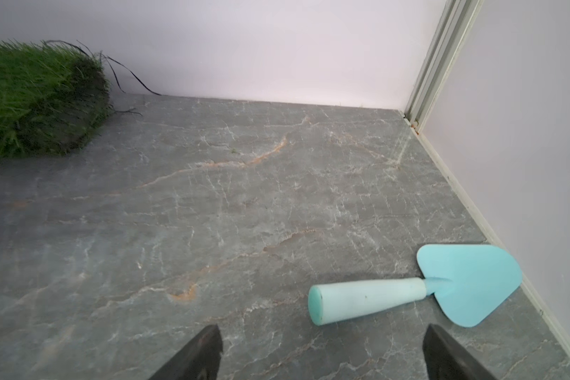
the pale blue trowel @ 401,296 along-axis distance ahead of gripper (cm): 8
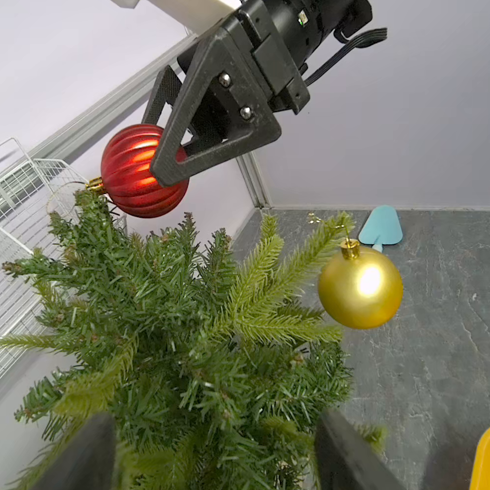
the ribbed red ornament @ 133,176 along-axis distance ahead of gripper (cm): 12
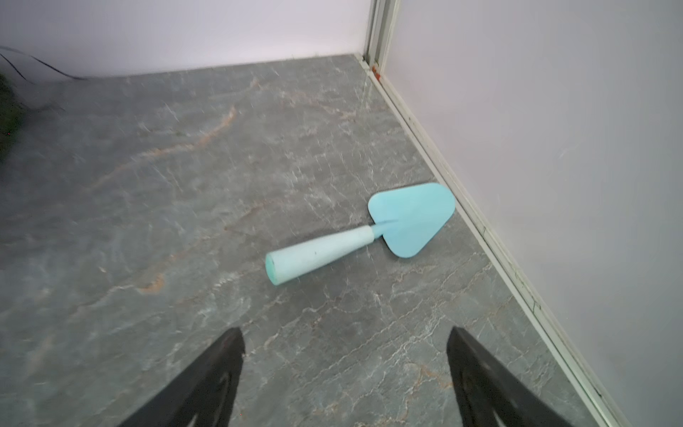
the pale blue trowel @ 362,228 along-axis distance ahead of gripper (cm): 14
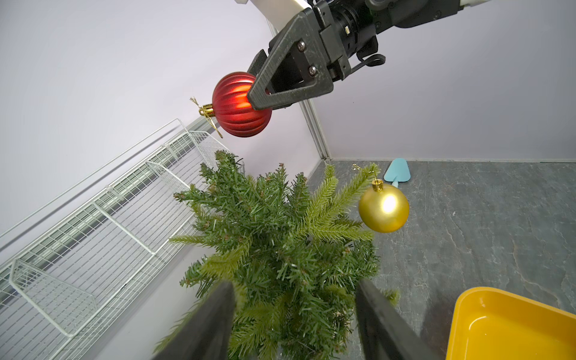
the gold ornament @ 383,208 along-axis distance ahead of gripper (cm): 14
